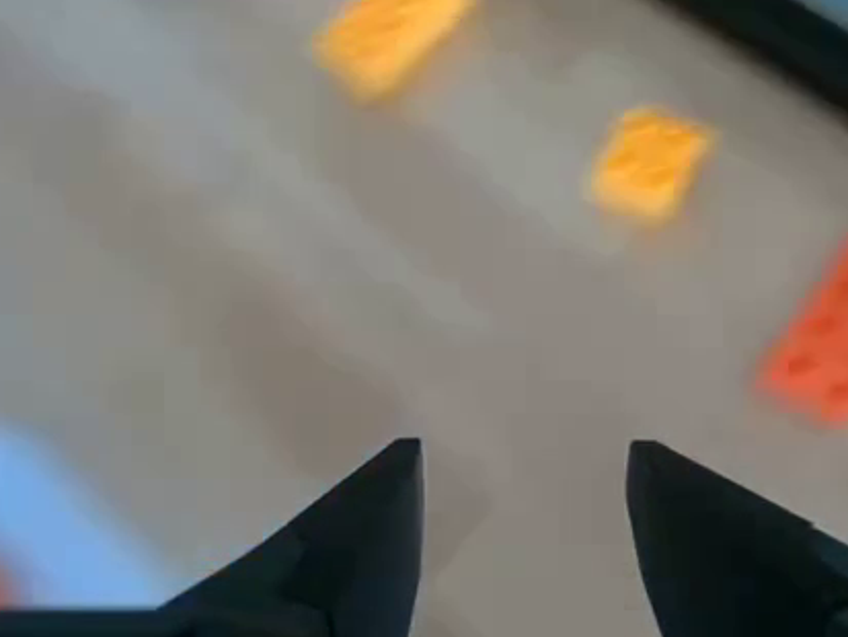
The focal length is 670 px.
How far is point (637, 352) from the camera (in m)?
0.261
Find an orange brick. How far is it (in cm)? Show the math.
Pixel: (658, 146)
Edges: (626, 212), (671, 117)
Span in pixels = sqrt((671 - 626)^2 + (212 - 117)^2) = 105 px
Physical span: about 3.8 cm
Depth = focal length * physical span / span in pixels = 670 * 3.8 / 105 = 24.2 cm
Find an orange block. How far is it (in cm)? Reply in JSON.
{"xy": [836, 352], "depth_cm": 24.4}
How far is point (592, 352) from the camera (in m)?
0.264
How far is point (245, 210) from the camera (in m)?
0.303
